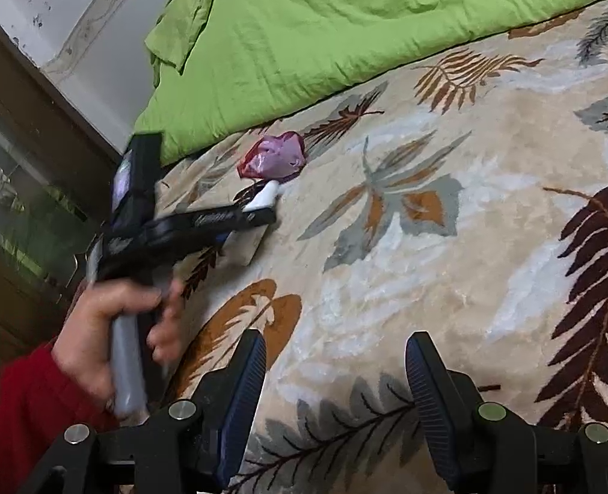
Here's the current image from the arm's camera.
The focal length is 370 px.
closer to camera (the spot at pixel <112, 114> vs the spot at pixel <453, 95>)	the spot at pixel <453, 95>
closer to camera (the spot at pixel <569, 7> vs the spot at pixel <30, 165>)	the spot at pixel <569, 7>
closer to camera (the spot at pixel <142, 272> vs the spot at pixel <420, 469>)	the spot at pixel <420, 469>
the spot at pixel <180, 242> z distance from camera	10.3 in
